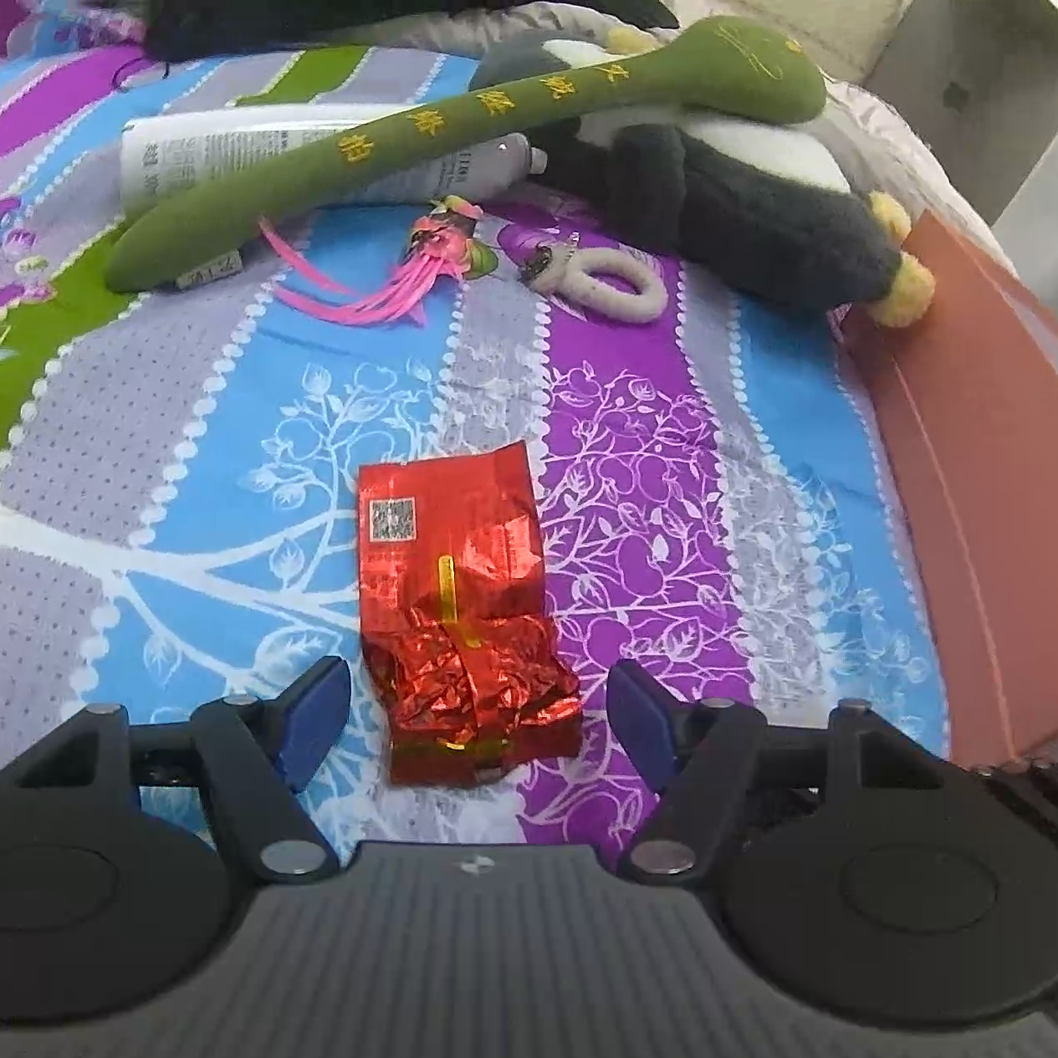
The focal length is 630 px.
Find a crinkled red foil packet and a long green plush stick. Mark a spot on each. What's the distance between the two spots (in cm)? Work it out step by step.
Crinkled red foil packet: at (473, 685), depth ~ 15.2 cm
Long green plush stick: at (729, 65), depth ~ 27.4 cm
Difference in the image plane ~ 34.5 cm
Depth difference = 27.4 - 15.2 = 12.2 cm
Distance = sqrt(difference in the image plane**2 + depth difference**2) = sqrt(34.5**2 + 12.2**2) = 36.6 cm
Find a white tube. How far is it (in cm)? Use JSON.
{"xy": [167, 152], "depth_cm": 22.4}
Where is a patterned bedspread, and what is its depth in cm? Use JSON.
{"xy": [74, 493], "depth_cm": 16.3}
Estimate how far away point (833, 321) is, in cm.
37.3
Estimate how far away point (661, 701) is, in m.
0.115
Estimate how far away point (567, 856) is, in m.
0.061
